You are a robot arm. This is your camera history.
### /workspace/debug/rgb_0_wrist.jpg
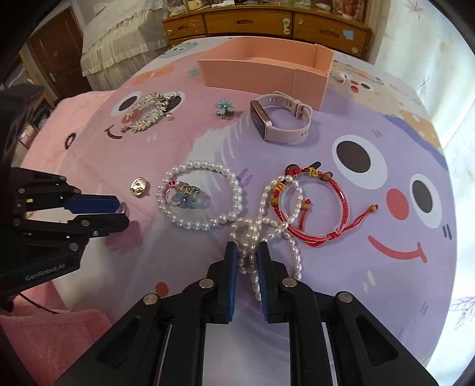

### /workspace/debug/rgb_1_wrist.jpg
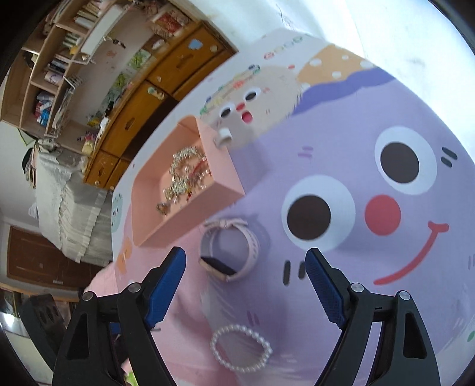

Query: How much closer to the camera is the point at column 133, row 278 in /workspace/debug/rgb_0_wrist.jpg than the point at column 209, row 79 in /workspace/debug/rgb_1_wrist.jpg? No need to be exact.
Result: 259 mm
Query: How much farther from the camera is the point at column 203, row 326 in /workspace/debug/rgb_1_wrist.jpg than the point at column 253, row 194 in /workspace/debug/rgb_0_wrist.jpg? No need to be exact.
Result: 70 mm
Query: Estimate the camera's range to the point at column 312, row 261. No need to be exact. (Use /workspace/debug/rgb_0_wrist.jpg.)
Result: 125 mm
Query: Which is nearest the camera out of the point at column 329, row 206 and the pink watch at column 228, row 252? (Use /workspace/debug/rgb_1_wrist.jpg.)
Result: The point at column 329, row 206
